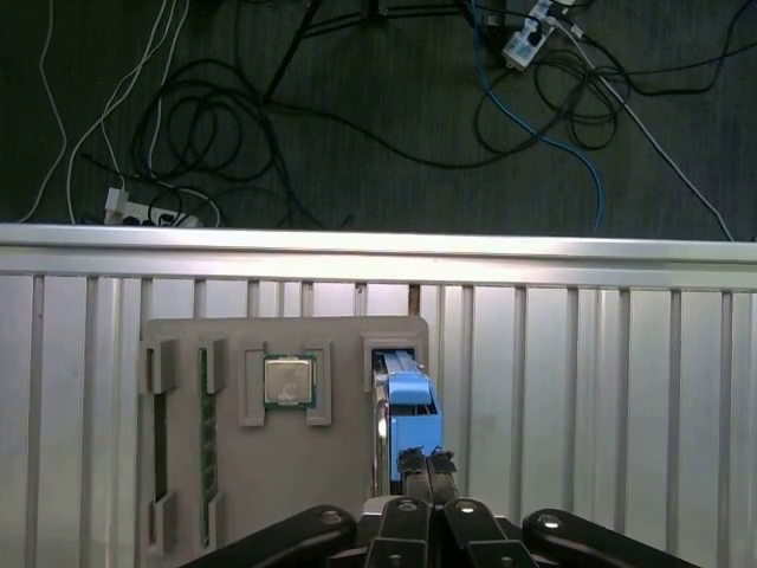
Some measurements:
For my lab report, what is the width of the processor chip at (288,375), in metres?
Maybe 0.035m.
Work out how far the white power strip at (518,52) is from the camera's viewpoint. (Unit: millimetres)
1162mm, roughly.
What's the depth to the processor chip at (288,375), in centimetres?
It's roughly 32.5cm from the lens.
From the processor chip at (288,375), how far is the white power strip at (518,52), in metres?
About 1.139m, straight-line.
